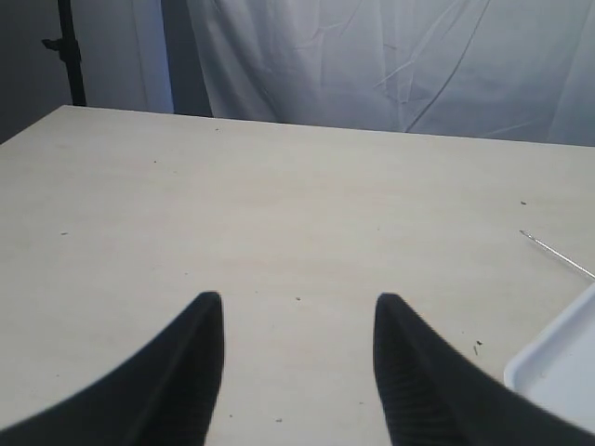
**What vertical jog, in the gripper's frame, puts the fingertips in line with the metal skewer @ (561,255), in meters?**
0.125 meters down

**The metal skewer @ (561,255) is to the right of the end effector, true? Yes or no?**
yes

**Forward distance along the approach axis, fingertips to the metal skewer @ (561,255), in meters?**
roughly 0.282 meters

